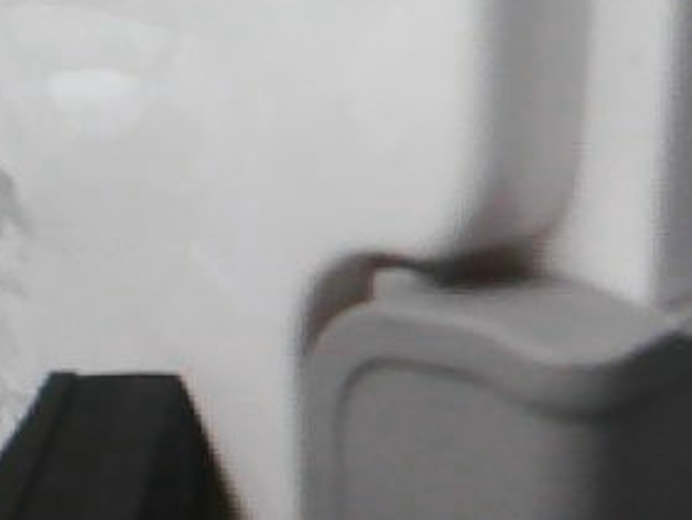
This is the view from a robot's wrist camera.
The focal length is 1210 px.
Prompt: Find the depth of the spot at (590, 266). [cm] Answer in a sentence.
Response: The camera is separated from the spot at (590, 266) by 8.6 cm.

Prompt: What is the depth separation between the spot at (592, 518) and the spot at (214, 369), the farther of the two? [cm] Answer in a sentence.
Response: From the viewpoint, the spot at (214, 369) is farther than the spot at (592, 518) by approximately 3.5 cm.

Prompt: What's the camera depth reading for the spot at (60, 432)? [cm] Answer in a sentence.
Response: The z-distance from the camera to the spot at (60, 432) is 10.1 cm.

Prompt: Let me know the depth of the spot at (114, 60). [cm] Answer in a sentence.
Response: Along the camera's viewing axis, the spot at (114, 60) is 11.4 cm out.

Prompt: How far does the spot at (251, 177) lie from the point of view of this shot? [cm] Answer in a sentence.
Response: The scene depth at the spot at (251, 177) is 10.3 cm.

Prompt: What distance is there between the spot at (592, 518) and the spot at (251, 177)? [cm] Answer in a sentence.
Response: The spot at (592, 518) and the spot at (251, 177) are 4.0 cm apart.

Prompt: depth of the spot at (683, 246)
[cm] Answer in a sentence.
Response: In this image, the depth of the spot at (683, 246) is roughly 8.4 cm.

